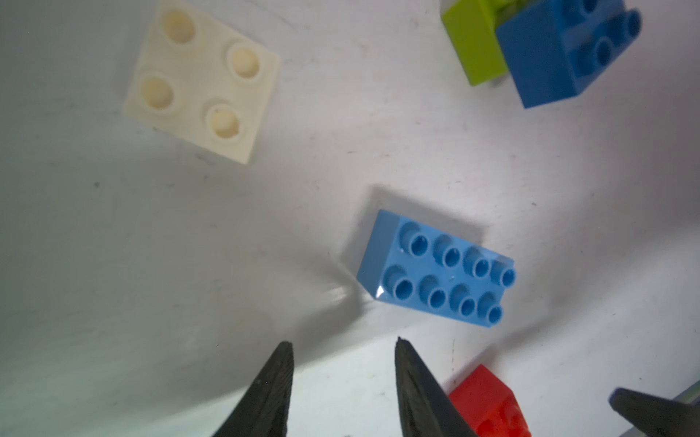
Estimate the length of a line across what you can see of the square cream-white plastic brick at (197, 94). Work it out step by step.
Physical size: about 3.1 cm
Opposite edges: (181, 138), (225, 25)
Size in pixels = sqrt((225 - 181)^2 + (138 - 25)^2) = 121 px
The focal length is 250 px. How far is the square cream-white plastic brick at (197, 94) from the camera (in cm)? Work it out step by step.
Distance = focal length * physical size / size in pixels = 250 * 3.1 / 121 = 6.4 cm
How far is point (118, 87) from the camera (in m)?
0.076
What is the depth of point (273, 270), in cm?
9.8
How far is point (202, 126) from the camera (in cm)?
6.8
